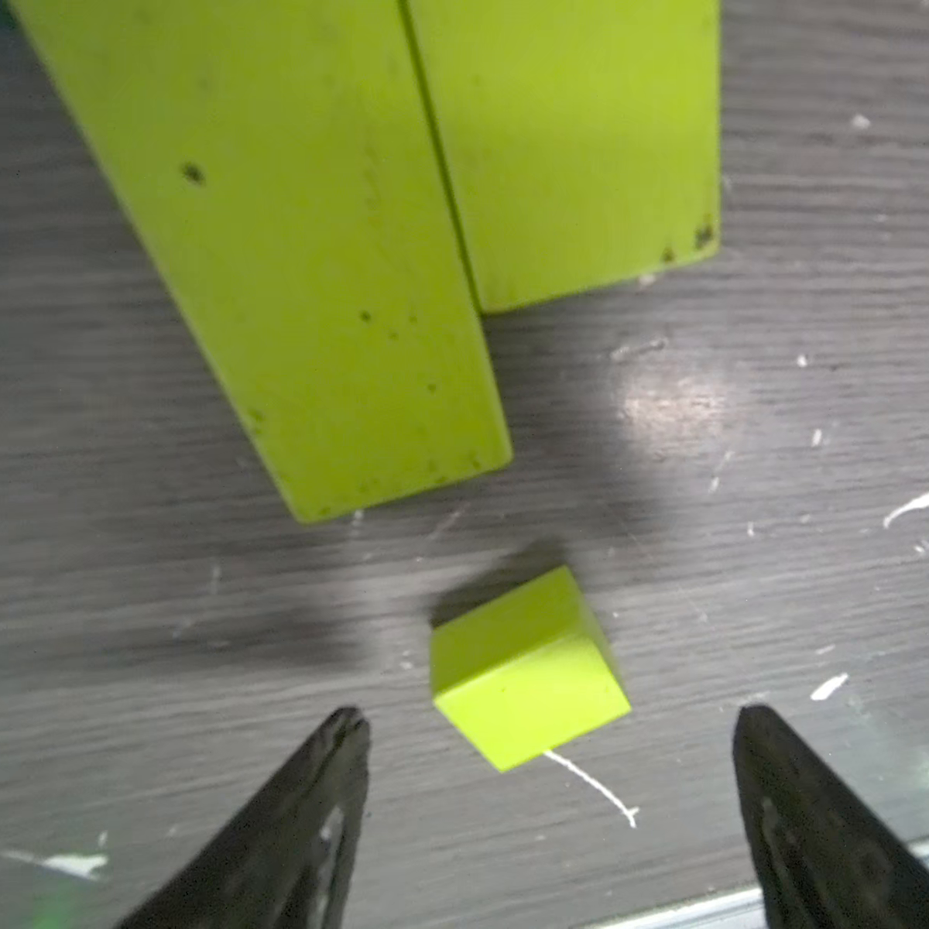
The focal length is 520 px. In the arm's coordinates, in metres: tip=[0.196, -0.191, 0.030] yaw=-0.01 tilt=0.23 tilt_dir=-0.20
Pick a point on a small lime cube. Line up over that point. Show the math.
Small lime cube: pixel (526, 666)
Where the gripper would land: (539, 727)
Error right in the image ≈ -0.002 m
Error up in the image ≈ 0.016 m
Image right, in the arm's axes = (cos(yaw), sin(yaw)) = (cos(-0.01), sin(-0.01)) = (1.000, -0.010)
Image up, in the arm's axes = (-sin(yaw), cos(yaw)) = (0.010, 1.000)
Move = error right × image right + error up × image up = -0.002 × (1.000, -0.010) + 0.016 × (0.010, 1.000) = (-0.002, 0.016) m
Goal = tip + move = (0.196, -0.191) + (-0.002, 0.016) = (0.194, -0.175) m
Distance to move = √((-0.002)² + 0.016²) = 0.016 m
Lined up already (within 0.02 m)? 0.016 < 0.02, so yes
